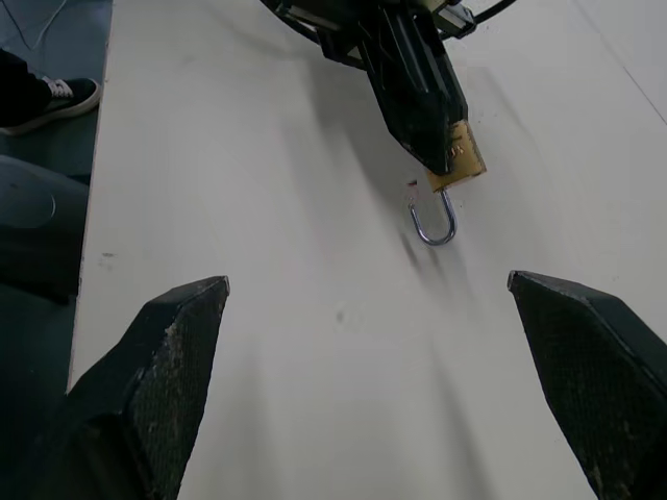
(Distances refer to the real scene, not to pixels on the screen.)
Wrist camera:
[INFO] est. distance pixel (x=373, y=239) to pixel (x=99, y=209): 13.8 centimetres.
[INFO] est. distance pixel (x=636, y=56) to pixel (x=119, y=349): 39.4 centimetres.
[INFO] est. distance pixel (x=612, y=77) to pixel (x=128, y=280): 34.6 centimetres.
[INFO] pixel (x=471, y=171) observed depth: 17.7 centimetres.
